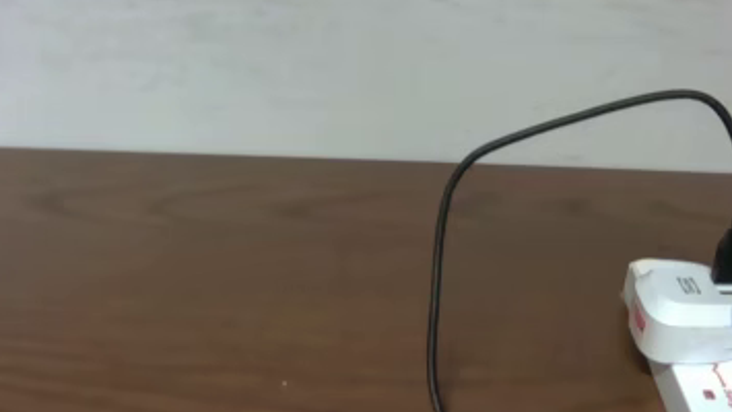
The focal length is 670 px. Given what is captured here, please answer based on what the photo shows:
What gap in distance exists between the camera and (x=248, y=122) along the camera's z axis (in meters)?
0.63

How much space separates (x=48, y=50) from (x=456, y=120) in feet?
1.17

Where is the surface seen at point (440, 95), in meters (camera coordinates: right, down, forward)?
(0.067, -0.096, 0.597)

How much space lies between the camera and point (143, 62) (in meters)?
0.62

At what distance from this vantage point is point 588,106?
58.3 centimetres

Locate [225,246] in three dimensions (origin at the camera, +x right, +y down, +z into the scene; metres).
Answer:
(-0.098, 0.030, 0.493)

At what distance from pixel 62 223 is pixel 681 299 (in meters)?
0.44

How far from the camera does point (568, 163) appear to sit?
608mm

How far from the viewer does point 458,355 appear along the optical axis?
0.37 m

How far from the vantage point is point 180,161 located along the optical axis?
0.63m

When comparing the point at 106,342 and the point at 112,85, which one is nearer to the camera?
the point at 106,342

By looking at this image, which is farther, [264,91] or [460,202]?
[264,91]

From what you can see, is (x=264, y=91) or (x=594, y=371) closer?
(x=594, y=371)

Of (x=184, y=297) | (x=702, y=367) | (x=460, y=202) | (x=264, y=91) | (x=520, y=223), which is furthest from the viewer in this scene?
(x=264, y=91)

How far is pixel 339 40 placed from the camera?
589 mm

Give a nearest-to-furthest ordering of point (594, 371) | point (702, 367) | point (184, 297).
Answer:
point (702, 367) < point (594, 371) < point (184, 297)

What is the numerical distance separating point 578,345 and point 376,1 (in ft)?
1.11

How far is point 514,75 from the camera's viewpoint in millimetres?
580

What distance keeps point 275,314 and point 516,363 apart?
15.1 cm

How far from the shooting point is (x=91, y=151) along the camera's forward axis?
2.180ft

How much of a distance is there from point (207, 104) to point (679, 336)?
45.8 centimetres

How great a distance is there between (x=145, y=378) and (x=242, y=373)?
2.01 inches

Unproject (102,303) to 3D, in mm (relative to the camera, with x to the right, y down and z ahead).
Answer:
(-162, 62, 435)
